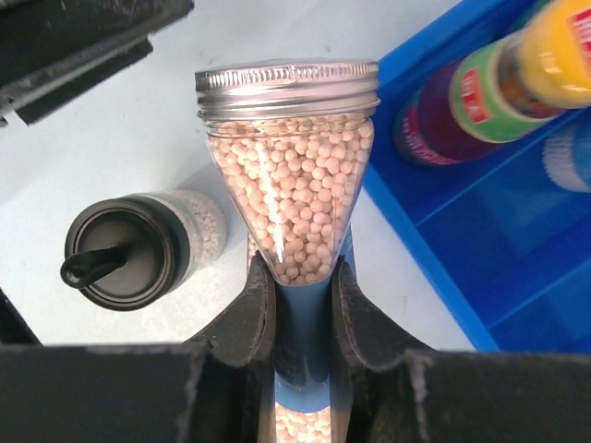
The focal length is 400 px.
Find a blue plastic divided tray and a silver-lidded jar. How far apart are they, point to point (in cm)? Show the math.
Blue plastic divided tray: pixel (562, 269), depth ≈ 25.6 cm
Silver-lidded jar: pixel (284, 113), depth ≈ 10.2 cm
Offset in the image plane ≈ 18.0 cm
Depth offset = 25.6 − 10.2 = 15.4 cm
Total distance = √(offset in the image plane² + depth offset²) = √(18.0² + 15.4²) = 23.7 cm
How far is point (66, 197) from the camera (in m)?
0.320
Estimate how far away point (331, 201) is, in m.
0.111
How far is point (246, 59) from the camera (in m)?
0.303
